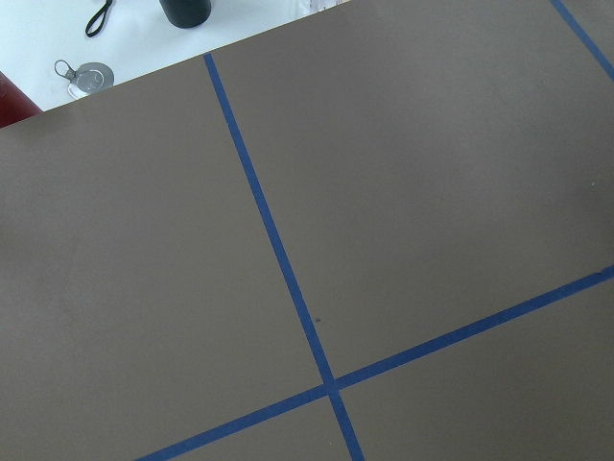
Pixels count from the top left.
What distance is point x=249, y=414 from the camera at, in inches? Number only.
15.6
camera to point x=487, y=301 distance pls
Report lengths in inches. Number only.
16.3
Am I right that point x=326, y=78 is closer to the camera than point x=149, y=448, or not? Yes or no?
no
Report the depth value at point x=512, y=253. Report lengths in inches. Number only.
16.8
Point x=427, y=426 is how far from the camera, in inches? Number only.
15.1
How much distance separates the camera from point x=443, y=191, in inches? Number only.
17.8
